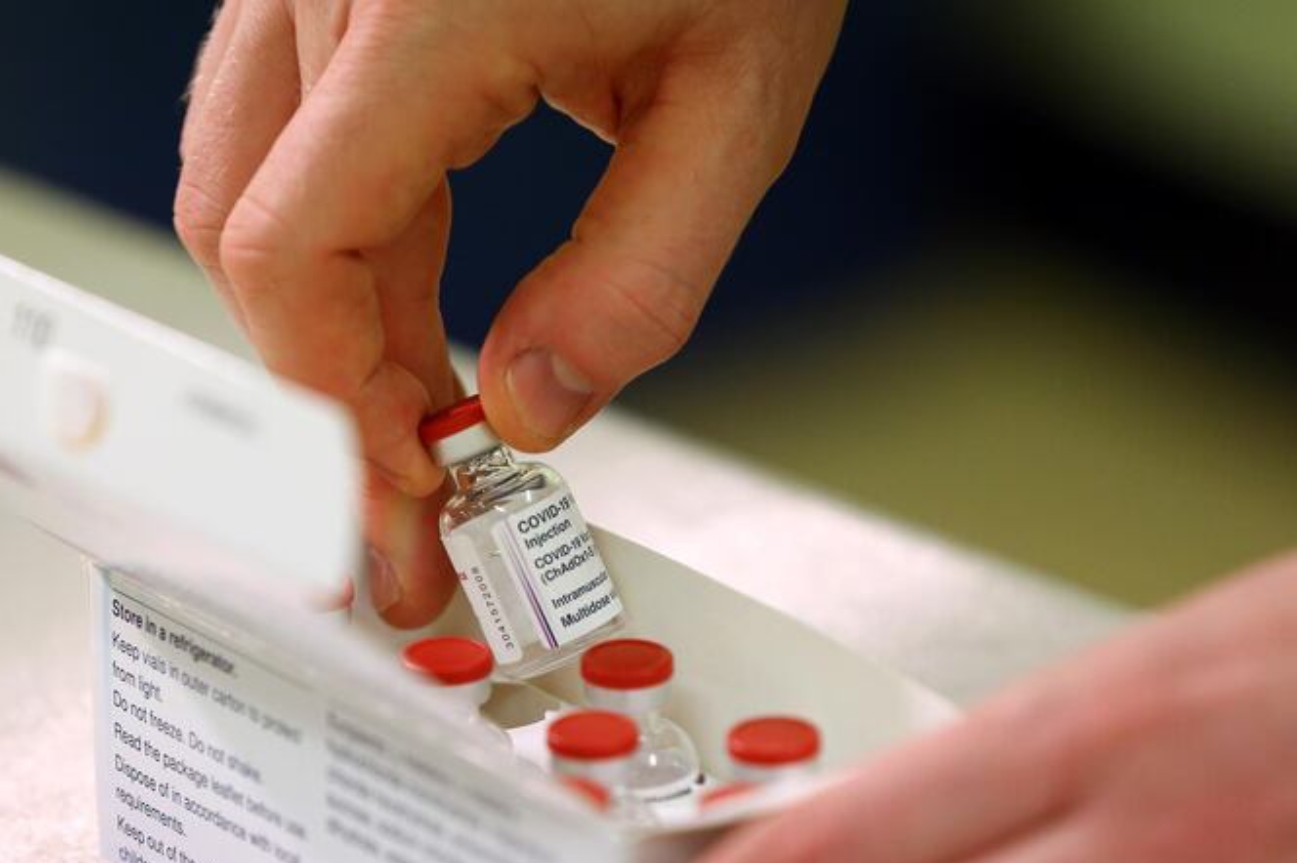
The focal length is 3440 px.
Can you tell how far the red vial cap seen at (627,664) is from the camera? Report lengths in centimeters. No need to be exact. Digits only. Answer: 57
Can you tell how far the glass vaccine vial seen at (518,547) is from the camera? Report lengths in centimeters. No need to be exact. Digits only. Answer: 61
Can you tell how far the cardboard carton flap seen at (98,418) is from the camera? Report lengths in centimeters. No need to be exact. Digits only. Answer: 51
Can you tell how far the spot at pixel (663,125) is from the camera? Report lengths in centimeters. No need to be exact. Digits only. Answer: 64
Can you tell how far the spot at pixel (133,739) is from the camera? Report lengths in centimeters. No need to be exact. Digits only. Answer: 60
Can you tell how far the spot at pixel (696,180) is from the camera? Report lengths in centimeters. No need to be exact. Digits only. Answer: 64
